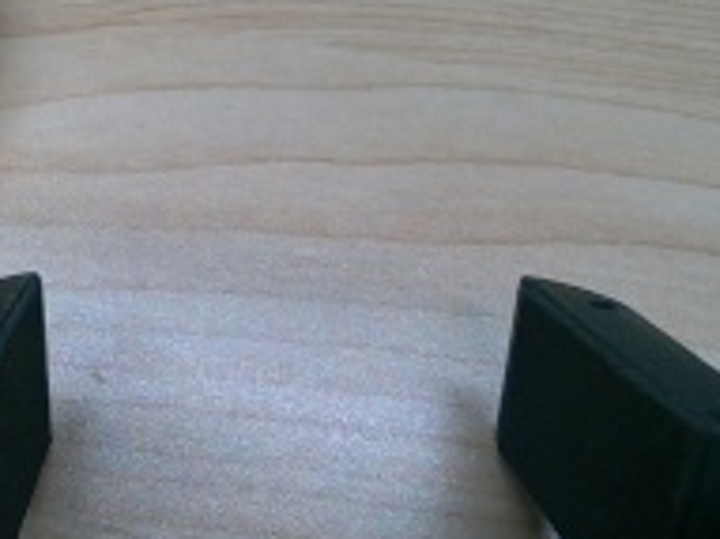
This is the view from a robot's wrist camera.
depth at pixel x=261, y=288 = 12.5 cm
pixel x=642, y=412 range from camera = 7.6 cm
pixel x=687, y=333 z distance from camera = 13.4 cm
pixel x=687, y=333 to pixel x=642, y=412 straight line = 6.2 cm
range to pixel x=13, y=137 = 13.1 cm
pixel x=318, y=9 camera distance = 15.5 cm
